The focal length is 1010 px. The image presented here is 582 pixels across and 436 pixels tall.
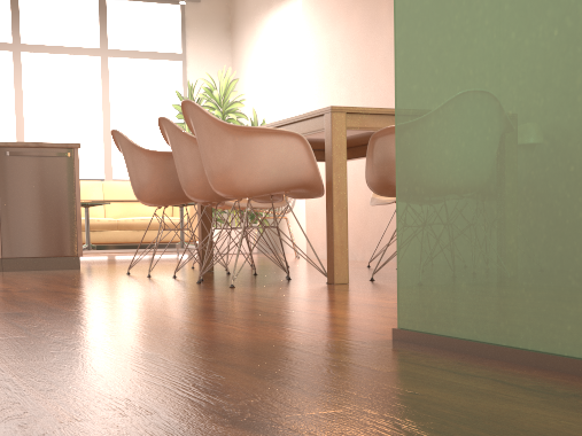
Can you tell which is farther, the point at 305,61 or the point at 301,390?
the point at 305,61

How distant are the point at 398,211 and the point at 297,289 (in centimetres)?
209

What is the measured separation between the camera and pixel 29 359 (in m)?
2.03

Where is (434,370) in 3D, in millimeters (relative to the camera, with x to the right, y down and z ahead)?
(251, 266, 1752)

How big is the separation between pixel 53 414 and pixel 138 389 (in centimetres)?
23

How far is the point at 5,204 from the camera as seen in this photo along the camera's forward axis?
23.5ft

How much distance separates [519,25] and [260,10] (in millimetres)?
10709

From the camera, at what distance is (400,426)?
1.25 metres

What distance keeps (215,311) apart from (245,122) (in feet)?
32.1

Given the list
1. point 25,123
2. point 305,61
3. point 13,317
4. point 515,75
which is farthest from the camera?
point 25,123

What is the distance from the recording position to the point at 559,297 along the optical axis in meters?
1.71

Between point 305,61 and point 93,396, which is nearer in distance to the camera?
point 93,396

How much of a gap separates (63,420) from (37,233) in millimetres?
6081

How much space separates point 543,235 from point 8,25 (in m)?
11.3

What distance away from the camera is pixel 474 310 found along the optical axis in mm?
1953

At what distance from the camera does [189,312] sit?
3159 millimetres

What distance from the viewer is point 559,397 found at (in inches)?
56.5

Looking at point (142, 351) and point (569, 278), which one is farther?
point (142, 351)

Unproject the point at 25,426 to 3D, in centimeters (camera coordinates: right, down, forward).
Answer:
(-34, 27, 131)

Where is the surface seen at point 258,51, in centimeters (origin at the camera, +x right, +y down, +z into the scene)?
(-37, -197, 1235)

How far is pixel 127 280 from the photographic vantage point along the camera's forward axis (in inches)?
214

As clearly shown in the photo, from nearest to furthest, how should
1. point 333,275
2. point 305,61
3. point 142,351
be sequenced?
1. point 142,351
2. point 333,275
3. point 305,61

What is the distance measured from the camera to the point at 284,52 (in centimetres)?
1162
